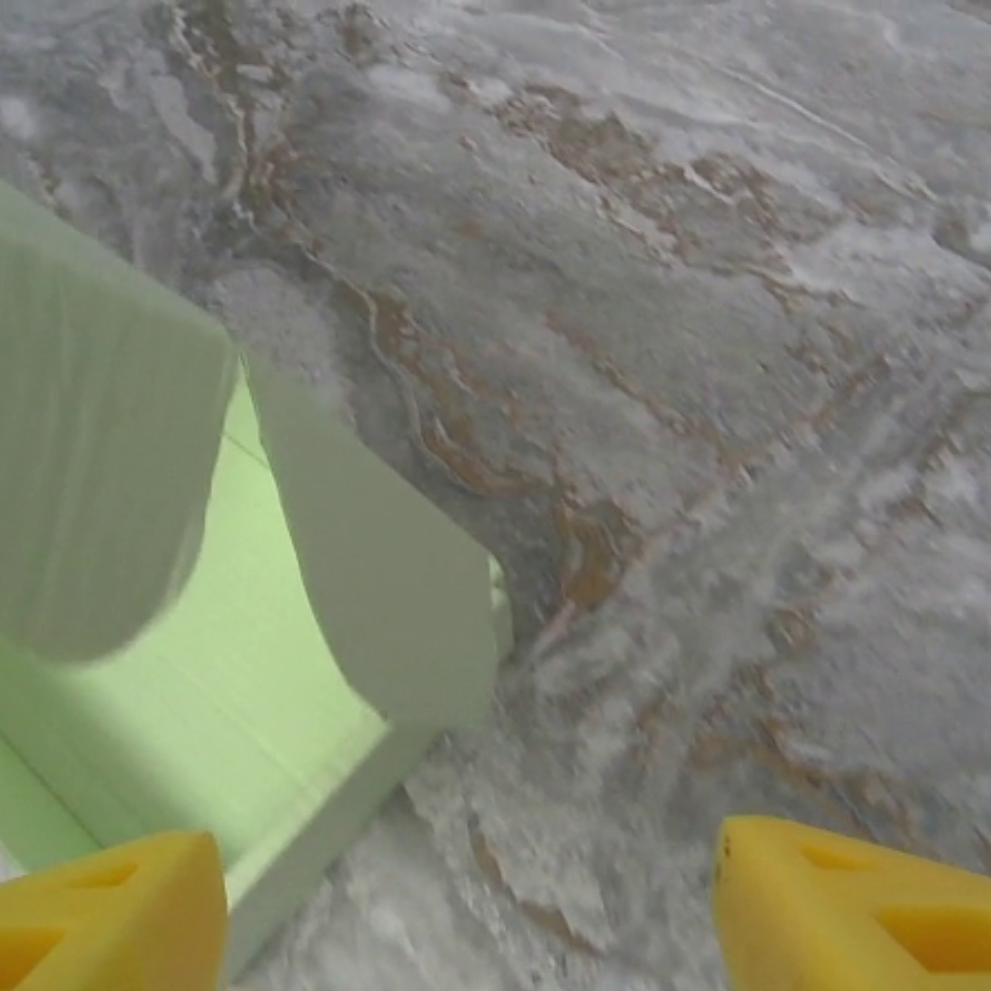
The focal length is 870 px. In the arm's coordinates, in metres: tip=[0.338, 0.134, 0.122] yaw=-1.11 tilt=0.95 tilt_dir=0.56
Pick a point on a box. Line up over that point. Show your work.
Box: pixel (190, 693)
Where the gripper would land: (534, 937)
Gap right in the image ≈ -0.084 m
Gap up in the image ≈ 0.058 m
Image right, in the arm's axes = (cos(yaw), sin(yaw)) = (cos(-1.11), sin(-1.11)) = (0.445, -0.896)
Image up, in the arm's axes = (-sin(yaw), cos(yaw)) = (0.896, 0.445)
Move = gap right · image right + gap up · image up = -0.084 · (0.445, -0.896) + 0.058 · (0.896, 0.445) = (0.015, 0.101) m
Goal = tip + move = (0.338, 0.134) + (0.015, 0.101) = (0.353, 0.235) m
Length of the move = √(0.015² + 0.101²) = 0.102 m
Lined up already (within 0.02 m)? 0.102 ≥ 0.02, so no
